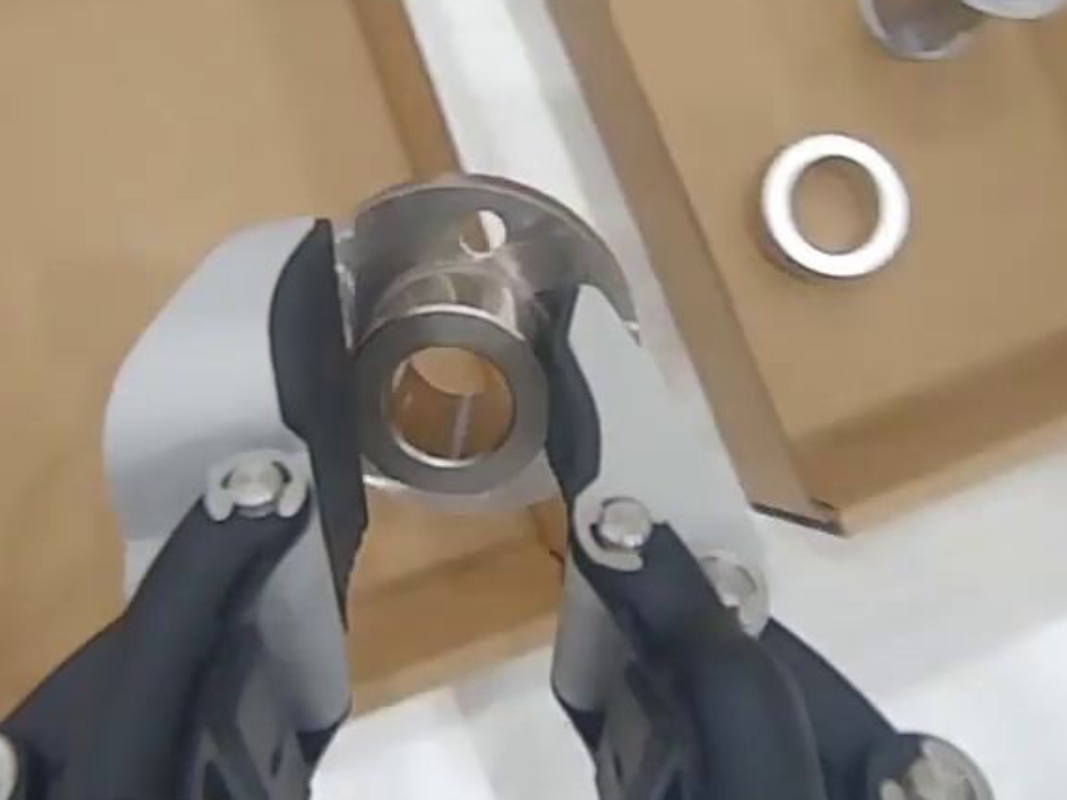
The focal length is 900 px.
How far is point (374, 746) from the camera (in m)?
0.29
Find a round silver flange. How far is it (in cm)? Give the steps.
Location: (793, 161)
Opposite edges: (761, 205), (909, 205)
Size in pixels = 909 - 761 = 148 px
Physical size ≈ 5.3 cm
Depth = focal length · physical size / size in pixels = 900 · 5.3 / 148 = 32.2 cm
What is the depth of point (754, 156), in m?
0.32
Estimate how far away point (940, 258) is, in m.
0.32
